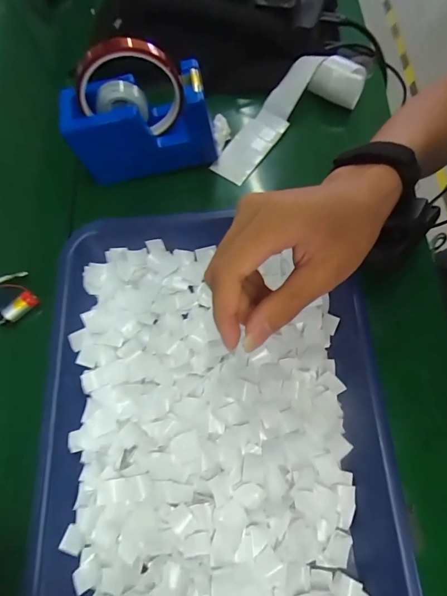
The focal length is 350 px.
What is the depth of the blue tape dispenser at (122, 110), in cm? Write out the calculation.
Edges: (58, 108), (208, 109)
Actual size: about 13.3 cm
Apparent size = sqrt((208 - 58)^2 + (109 - 108)^2) = 150 px
Distance = focal length * actual size / apparent size = 350 * 13.3 / 150 = 31.0 cm
